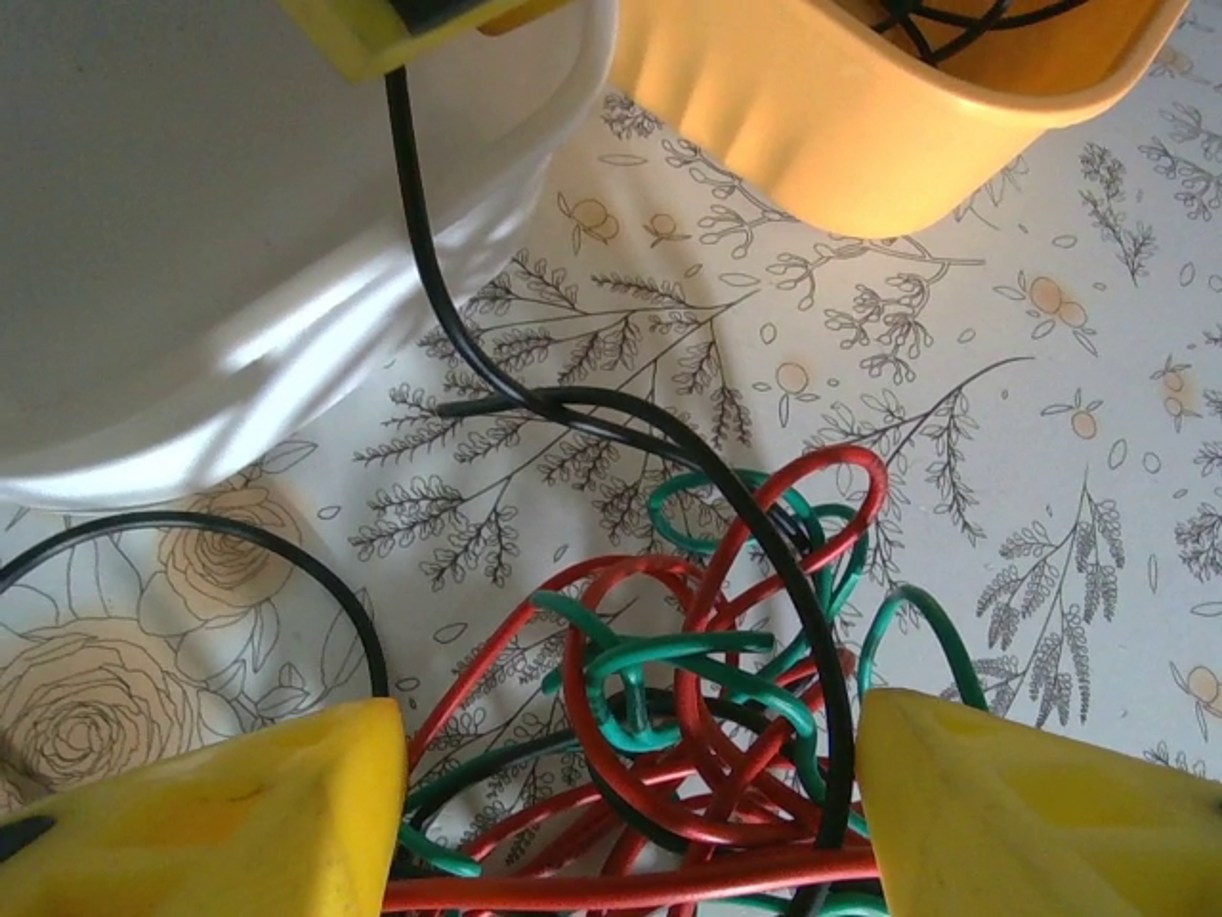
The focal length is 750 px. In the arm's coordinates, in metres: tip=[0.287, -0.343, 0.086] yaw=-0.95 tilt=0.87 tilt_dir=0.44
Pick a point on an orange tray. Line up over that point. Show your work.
Orange tray: at (860, 134)
Spot straight below the gripper: (597, 739)
Gap right in the image ≈ 0.057 m
Gap up in the image ≈ 0.124 m
Image right, in the arm's axes = (cos(yaw), sin(yaw)) = (cos(-0.95), sin(-0.95)) = (0.582, -0.813)
Image up, in the arm's axes = (-sin(yaw), cos(yaw)) = (0.813, 0.582)
Move = gap right × image right + gap up × image up = 0.057 × (0.582, -0.813) + 0.124 × (0.813, 0.582) = (0.134, 0.026) m
Target = tip + move = (0.287, -0.343) + (0.134, 0.026) = (0.421, -0.317) m
Distance to move = √(0.134² + 0.026²) = 0.136 m
Already lined up (within 0.02 m)? 0.136 ≥ 0.02, so no
